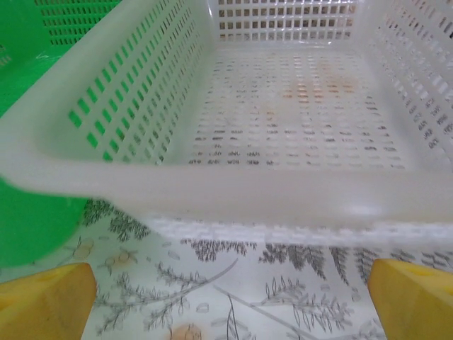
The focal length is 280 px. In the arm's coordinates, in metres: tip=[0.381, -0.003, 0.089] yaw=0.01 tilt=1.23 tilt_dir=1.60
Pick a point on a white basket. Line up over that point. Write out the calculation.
White basket: pixel (293, 113)
Spot straight below the gripper: (240, 336)
Error right in the image ≈ 0.058 m
Error up in the image ≈ 0.183 m
Image right, in the arm's axes = (cos(yaw), sin(yaw)) = (cos(0.01), sin(0.01)) = (1.000, 0.010)
Image up, in the arm's axes = (-sin(yaw), cos(yaw)) = (-0.010, 1.000)
Move = error right * image right + error up * image up = 0.058 * (1.000, 0.010) + 0.183 * (-0.010, 1.000) = (0.056, 0.184) m
New position = tip + move = (0.381, -0.003) + (0.056, 0.184) = (0.437, 0.181) m
Distance to move = sqrt(0.056^2 + 0.184^2) = 0.192 m
Lined up already (within 0.02 m)? 0.192 >= 0.02, so no
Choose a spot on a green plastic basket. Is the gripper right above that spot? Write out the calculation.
Green plastic basket: pixel (39, 30)
Spot straight below the gripper: (240, 336)
Error right in the image ≈ -0.259 m
Error up in the image ≈ 0.363 m
Image right, in the arm's axes = (cos(yaw), sin(yaw)) = (cos(0.01), sin(0.01)) = (1.000, 0.010)
Image up, in the arm's axes = (-sin(yaw), cos(yaw)) = (-0.010, 1.000)
Move = error right * image right + error up * image up = -0.259 * (1.000, 0.010) + 0.363 * (-0.010, 1.000) = (-0.263, 0.360) m
New position = tip + move = (0.381, -0.003) + (-0.263, 0.360) = (0.118, 0.357) m
Distance to move = sqrt((-0.263)^2 + 0.360^2) = 0.446 m
Lined up (within 0.02 m)? 0.446 >= 0.02, so no
